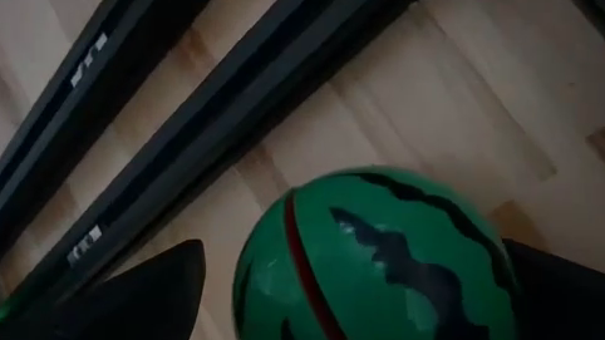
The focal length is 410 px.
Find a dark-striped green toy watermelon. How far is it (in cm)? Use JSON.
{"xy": [374, 284], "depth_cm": 7.2}
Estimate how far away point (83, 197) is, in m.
0.197
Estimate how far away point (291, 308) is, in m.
0.078
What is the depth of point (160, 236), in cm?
17.4
